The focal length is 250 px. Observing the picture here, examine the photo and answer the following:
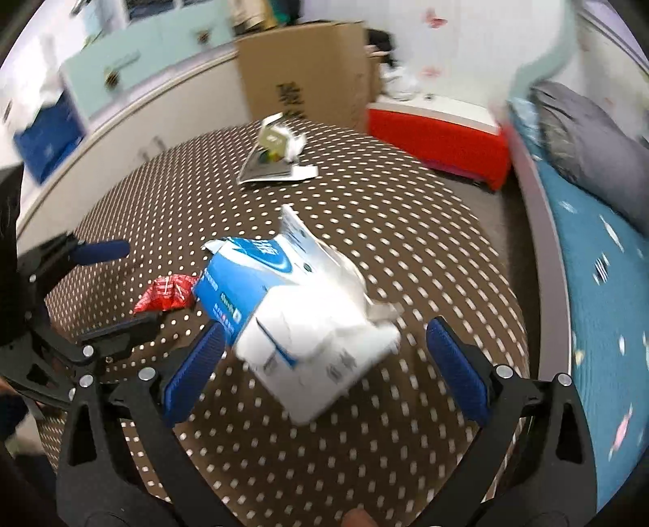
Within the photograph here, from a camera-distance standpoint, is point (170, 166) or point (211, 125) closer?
point (170, 166)

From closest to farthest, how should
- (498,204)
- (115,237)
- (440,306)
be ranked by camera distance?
(440,306) < (115,237) < (498,204)

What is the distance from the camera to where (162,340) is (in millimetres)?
145

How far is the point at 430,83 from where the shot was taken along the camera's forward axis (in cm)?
113.4

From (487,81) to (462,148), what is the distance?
1.676 ft

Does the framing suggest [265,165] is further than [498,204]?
No

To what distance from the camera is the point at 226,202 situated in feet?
0.733

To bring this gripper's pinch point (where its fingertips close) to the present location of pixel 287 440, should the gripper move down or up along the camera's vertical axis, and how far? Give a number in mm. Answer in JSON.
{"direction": "down", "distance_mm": 66}

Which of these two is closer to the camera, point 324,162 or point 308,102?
point 324,162

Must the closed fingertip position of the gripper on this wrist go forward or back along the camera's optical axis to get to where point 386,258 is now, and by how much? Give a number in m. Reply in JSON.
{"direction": "forward", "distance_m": 0.040}

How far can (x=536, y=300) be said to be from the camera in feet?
2.559

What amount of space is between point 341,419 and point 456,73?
1598mm

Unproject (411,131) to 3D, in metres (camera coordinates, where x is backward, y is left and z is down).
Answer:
(-1.107, -0.431, -0.599)

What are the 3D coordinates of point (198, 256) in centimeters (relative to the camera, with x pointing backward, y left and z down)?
(-18.7, 10.5, 0.5)

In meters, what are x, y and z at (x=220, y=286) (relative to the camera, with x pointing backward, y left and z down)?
(-0.139, 0.063, 0.022)

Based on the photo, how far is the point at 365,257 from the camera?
0.170 metres

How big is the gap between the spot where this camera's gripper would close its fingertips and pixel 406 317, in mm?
49

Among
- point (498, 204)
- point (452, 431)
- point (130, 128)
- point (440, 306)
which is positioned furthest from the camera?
point (498, 204)

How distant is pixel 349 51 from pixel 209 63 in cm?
52.2

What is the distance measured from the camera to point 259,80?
80.9 cm

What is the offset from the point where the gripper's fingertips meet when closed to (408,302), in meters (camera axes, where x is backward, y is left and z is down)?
(-0.018, -0.050, -0.004)

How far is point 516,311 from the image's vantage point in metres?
0.131

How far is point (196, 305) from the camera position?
0.522 feet

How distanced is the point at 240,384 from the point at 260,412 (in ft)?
0.069

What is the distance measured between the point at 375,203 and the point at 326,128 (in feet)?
0.483

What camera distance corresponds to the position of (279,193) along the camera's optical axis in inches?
8.68

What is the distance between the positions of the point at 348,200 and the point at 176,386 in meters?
0.181
